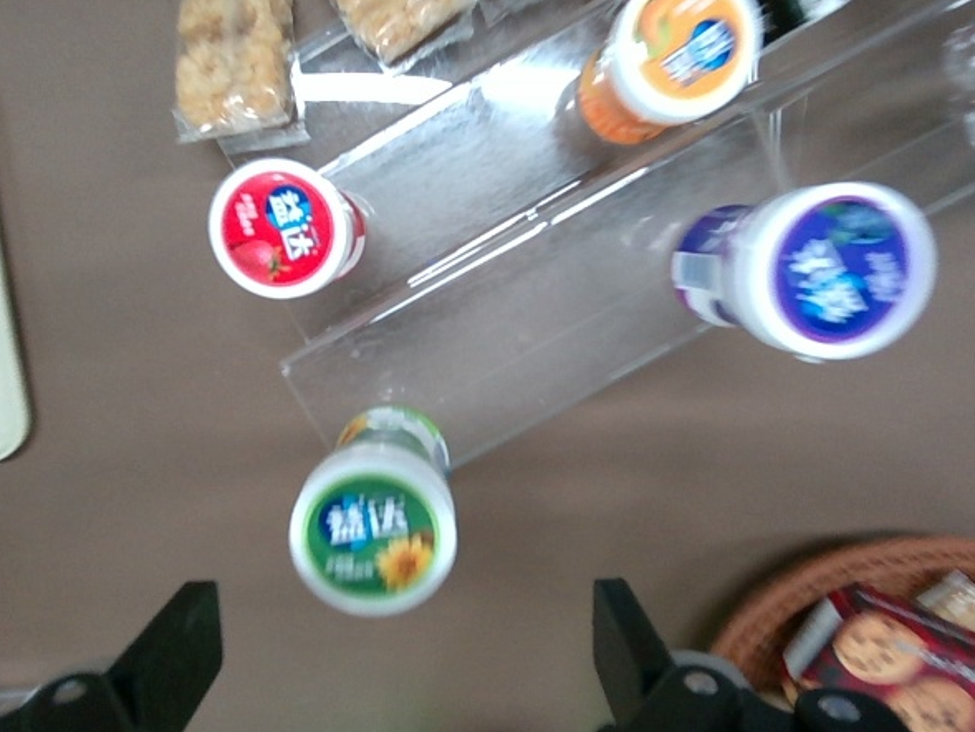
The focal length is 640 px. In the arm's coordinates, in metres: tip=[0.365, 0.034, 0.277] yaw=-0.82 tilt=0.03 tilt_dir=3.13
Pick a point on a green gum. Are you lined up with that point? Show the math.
Green gum: pixel (373, 525)
Spot straight below the gripper: (426, 507)
Error right in the image ≈ -0.017 m
Error up in the image ≈ -0.005 m
Image right, in the arm's axes = (cos(yaw), sin(yaw)) = (cos(-0.82), sin(-0.82)) = (0.682, -0.731)
Image up, in the arm's axes = (-sin(yaw), cos(yaw)) = (0.731, 0.682)
Move = error right × image right + error up × image up = -0.017 × (0.682, -0.731) + (-0.005) × (0.731, 0.682) = (-0.015, 0.009) m
New position = tip + move = (0.365, 0.034) + (-0.015, 0.009) = (0.350, 0.043) m
Length of the move = √((-0.015)² + 0.009²) = 0.017 m
Lined up (within 0.02 m)? 0.017 < 0.02, so yes
